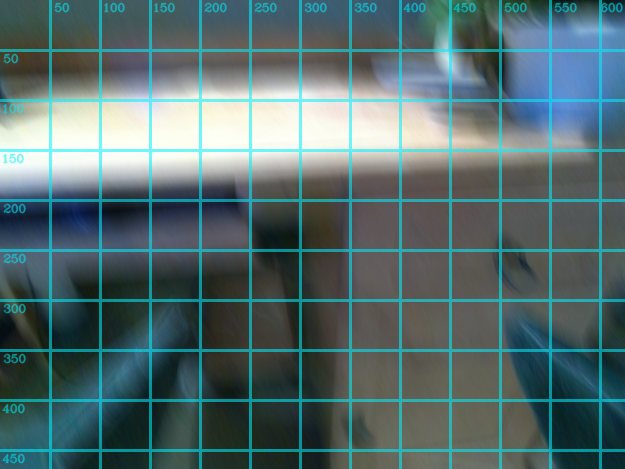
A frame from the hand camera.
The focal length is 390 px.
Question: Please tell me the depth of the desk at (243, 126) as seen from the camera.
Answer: The camera sees the desk at (243, 126) at a depth of 48.7 cm.

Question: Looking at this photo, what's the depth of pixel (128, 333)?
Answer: Pixel (128, 333) has a depth from the camera of 128.2 cm.

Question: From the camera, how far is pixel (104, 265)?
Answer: Along the camera's viewing axis, pixel (104, 265) is 39.1 cm out.

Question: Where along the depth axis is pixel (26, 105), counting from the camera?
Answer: The range from the camera to pixel (26, 105) is 62.0 cm.

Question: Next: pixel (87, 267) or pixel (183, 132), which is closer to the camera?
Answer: For pixel (87, 267) versus pixel (183, 132), closer to the camera is pixel (87, 267).

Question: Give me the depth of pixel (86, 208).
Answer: The distance from the camera to pixel (86, 208) is 37.4 cm.

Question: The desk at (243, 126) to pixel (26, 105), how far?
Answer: distance from the desk at (243, 126) to pixel (26, 105) is roughly 40.4 cm

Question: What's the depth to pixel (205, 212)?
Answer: The distance from the camera to pixel (205, 212) is 40.3 cm.

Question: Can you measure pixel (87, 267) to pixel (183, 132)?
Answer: The 3D distance between pixel (87, 267) and pixel (183, 132) comes to 18.8 cm.

